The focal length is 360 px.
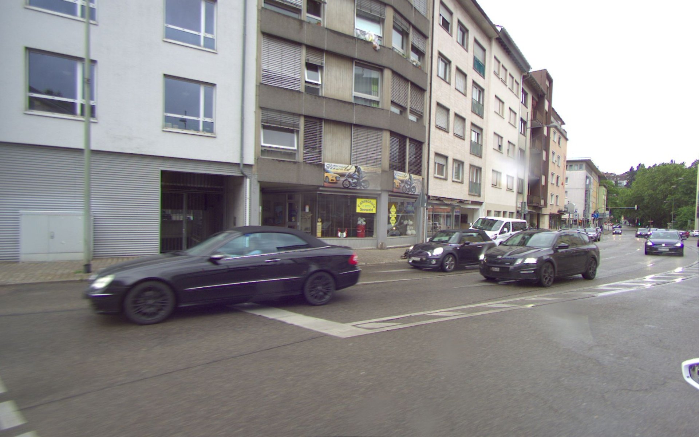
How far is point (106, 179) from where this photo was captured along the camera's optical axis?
12.0 m

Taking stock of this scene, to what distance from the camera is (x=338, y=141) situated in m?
16.4

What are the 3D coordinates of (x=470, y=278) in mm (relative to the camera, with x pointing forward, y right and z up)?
(9870, 3257, -1522)

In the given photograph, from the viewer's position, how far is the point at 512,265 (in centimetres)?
939

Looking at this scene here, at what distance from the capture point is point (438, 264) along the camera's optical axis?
12466 millimetres

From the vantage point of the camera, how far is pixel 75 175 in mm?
11557

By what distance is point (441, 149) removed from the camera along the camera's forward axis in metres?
22.5

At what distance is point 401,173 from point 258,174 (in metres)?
7.62

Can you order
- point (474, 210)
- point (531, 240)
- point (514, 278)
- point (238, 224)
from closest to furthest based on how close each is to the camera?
point (514, 278) → point (531, 240) → point (238, 224) → point (474, 210)

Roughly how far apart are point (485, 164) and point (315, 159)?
17530mm

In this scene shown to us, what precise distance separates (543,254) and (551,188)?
160 ft

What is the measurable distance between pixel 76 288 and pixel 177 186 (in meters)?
9.19

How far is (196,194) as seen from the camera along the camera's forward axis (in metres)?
16.5

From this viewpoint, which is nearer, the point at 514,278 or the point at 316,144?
the point at 514,278

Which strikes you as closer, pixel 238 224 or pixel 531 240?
pixel 531 240

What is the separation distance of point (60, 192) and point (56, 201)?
11.7 inches

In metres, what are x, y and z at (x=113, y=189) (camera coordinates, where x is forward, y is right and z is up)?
(12.08, -8.06, 1.02)

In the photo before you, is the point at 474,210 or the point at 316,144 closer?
the point at 316,144

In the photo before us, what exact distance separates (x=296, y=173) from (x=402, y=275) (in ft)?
23.2

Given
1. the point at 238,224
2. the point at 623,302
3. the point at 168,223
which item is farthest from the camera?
the point at 168,223

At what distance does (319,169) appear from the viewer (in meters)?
15.7

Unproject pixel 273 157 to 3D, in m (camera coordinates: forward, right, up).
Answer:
(14.68, -3.21, 2.50)

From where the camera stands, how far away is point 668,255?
59.6 feet
